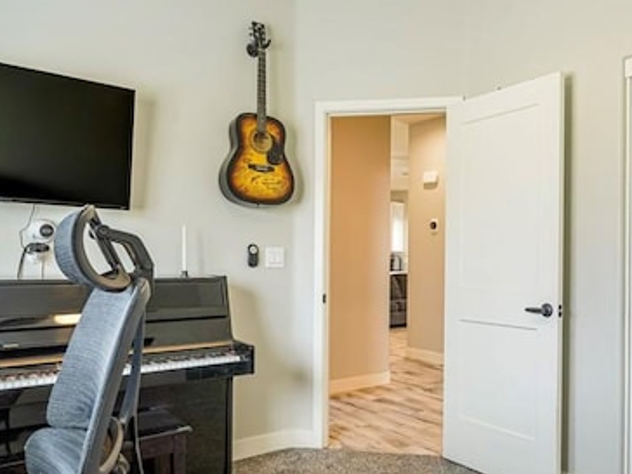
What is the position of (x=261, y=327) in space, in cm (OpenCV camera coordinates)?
(-30, 53, 327)

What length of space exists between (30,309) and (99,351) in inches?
56.2

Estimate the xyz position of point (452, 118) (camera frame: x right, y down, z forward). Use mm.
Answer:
(775, -662, 3071)

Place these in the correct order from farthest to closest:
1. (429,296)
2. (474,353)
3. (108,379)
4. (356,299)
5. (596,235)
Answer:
1. (429,296)
2. (356,299)
3. (474,353)
4. (596,235)
5. (108,379)

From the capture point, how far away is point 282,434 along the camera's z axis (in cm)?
329

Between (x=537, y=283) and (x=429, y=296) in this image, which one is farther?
(x=429, y=296)

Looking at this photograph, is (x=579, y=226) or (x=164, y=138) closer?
(x=579, y=226)

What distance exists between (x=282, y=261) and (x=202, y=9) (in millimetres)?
1441

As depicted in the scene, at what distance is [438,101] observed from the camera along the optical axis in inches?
124

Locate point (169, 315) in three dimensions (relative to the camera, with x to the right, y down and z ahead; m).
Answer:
(-0.66, 0.37, 2.65)

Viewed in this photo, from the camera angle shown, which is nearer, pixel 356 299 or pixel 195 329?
pixel 195 329

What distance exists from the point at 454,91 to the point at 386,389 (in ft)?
8.94

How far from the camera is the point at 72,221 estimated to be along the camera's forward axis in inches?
42.8

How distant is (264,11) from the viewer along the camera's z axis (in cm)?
337

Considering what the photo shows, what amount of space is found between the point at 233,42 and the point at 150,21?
0.45 m

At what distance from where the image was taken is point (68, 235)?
106 centimetres

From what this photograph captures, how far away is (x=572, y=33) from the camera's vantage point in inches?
102

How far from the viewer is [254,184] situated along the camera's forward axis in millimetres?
3161

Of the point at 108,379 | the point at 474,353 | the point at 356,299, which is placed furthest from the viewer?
the point at 356,299

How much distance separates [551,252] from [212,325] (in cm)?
165

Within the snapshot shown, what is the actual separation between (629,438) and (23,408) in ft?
8.19

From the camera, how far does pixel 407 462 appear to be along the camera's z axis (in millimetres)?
2981

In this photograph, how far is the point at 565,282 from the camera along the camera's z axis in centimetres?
255
